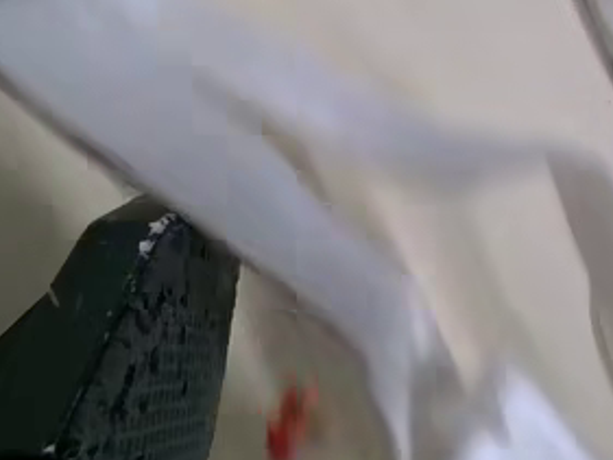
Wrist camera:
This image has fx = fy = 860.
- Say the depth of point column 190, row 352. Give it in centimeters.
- About 8.4cm.
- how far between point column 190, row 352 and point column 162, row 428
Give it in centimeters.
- It's about 0.8cm.
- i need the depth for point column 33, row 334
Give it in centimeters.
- Close to 6.9cm.
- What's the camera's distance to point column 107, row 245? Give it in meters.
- Maybe 0.077m.
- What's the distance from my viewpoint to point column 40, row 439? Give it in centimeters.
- Roughly 6.2cm from the viewpoint.
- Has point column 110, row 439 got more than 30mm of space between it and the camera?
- Yes.
